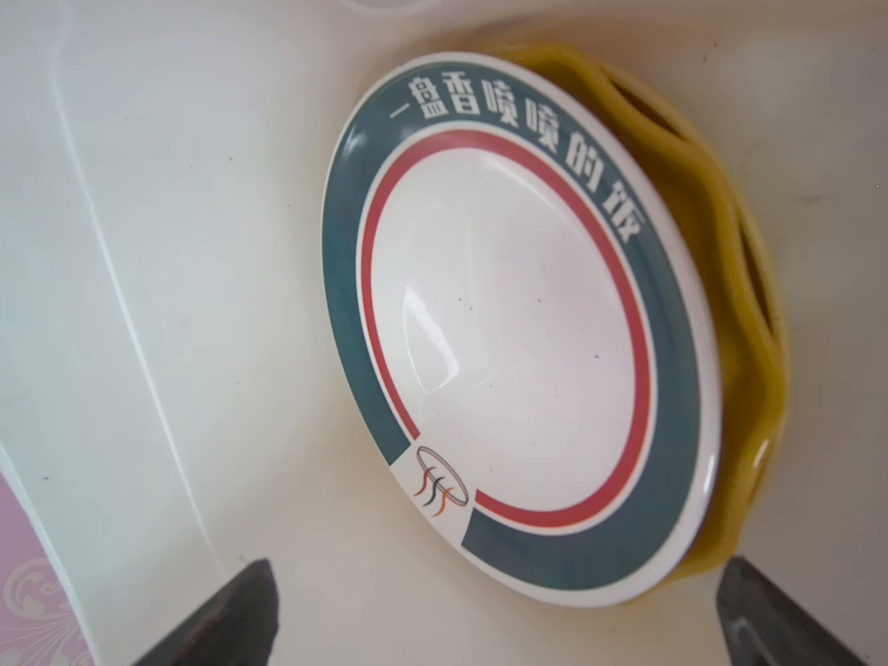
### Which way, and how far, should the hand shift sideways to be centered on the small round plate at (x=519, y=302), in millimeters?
10 millimeters right

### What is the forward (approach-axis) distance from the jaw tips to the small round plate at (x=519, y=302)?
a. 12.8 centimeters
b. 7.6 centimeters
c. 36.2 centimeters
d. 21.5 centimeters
b

